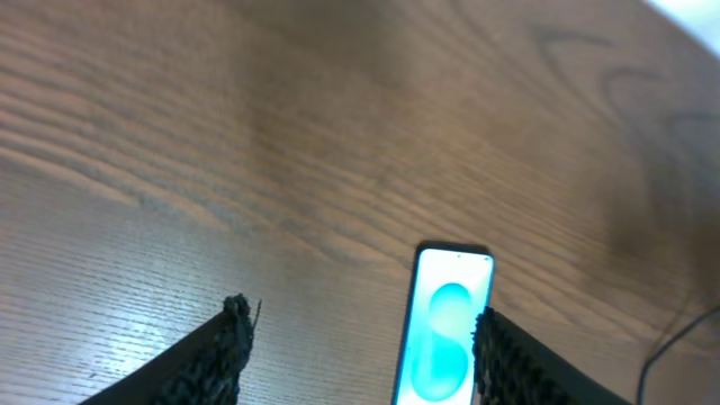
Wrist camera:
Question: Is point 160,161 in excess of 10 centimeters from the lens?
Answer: yes

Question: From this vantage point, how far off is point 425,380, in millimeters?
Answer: 301 millimeters

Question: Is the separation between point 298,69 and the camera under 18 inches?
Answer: yes

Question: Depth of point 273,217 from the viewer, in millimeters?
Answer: 261 millimeters

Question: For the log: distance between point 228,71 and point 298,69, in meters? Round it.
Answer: 0.05 meters

